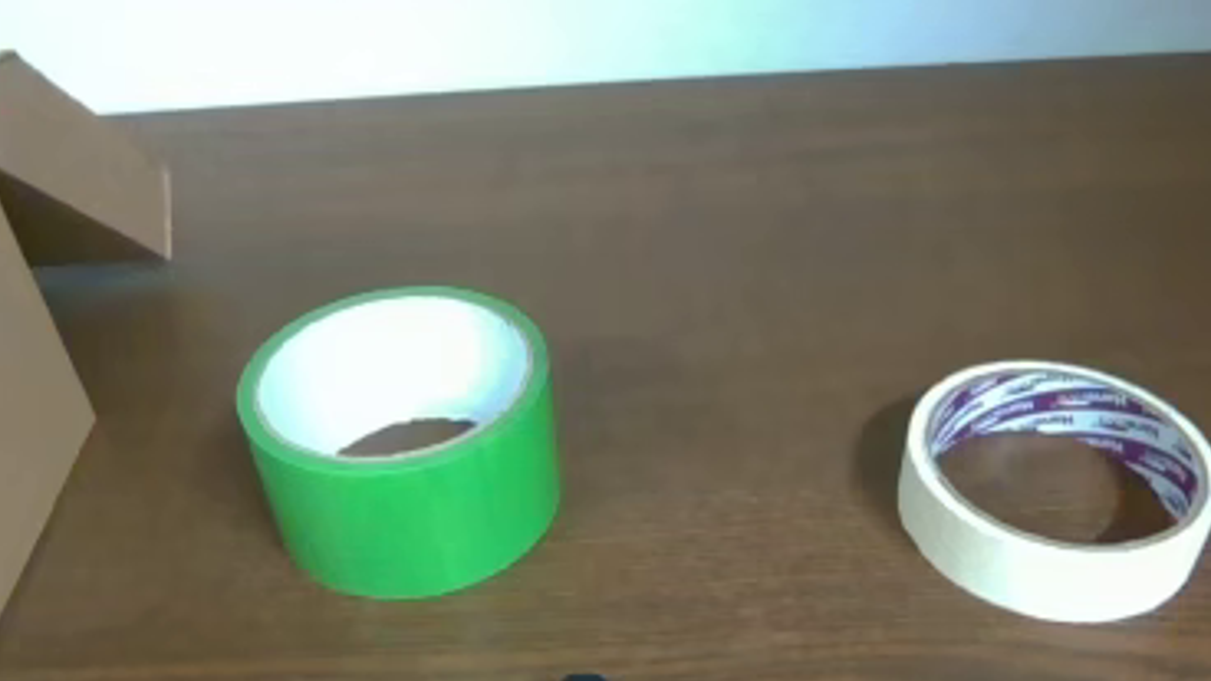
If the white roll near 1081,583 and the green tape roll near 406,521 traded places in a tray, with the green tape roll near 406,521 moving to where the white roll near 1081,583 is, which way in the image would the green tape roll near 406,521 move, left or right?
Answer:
right
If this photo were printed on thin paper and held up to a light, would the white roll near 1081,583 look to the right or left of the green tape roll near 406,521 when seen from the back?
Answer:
left
